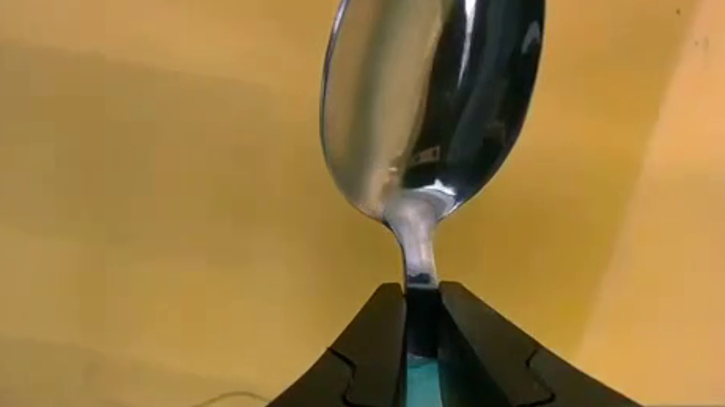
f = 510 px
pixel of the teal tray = Teal tray not found
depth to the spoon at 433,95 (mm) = 99
